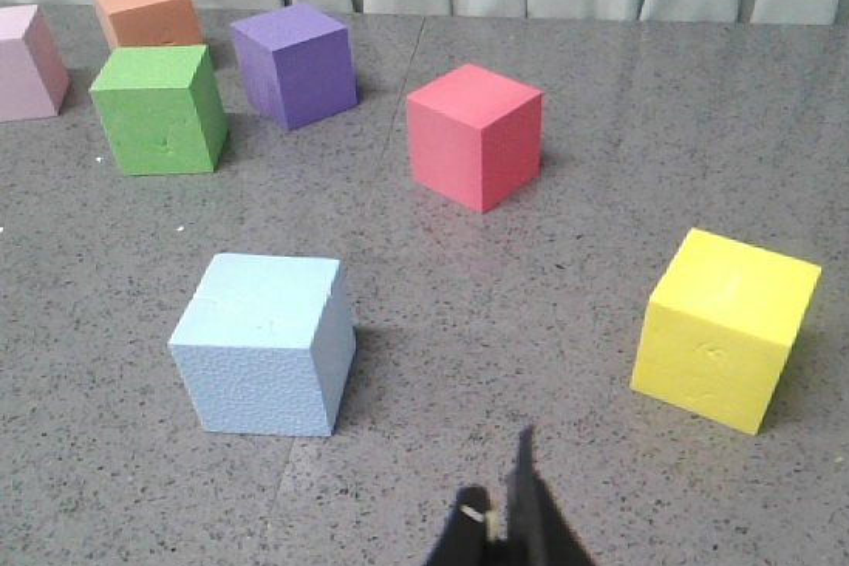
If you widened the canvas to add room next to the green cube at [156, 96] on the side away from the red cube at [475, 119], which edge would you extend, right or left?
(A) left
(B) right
A
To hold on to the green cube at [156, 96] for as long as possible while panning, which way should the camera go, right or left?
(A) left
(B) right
A
